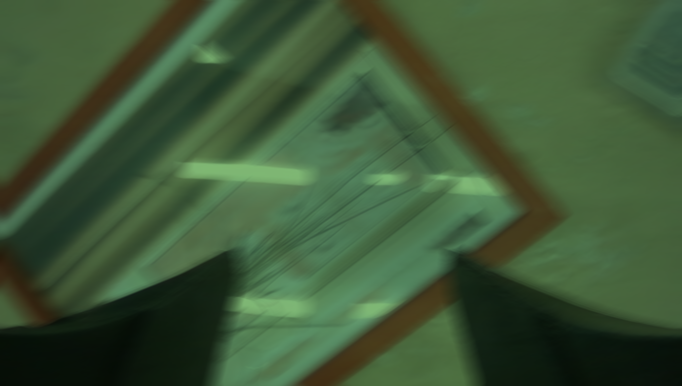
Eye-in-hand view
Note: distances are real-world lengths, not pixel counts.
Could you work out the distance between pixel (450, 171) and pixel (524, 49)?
10.7 centimeters
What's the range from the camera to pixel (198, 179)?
31.1 centimeters
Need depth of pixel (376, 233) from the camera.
29.1 centimeters
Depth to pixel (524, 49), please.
26.3 centimeters
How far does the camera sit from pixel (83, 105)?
32.0 centimeters
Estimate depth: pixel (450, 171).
27.8 centimeters
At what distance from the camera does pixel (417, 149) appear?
28.1 centimeters
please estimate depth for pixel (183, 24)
30.0 centimeters
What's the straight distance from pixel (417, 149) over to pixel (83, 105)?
30.7 centimeters
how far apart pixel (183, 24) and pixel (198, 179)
13.5 centimeters
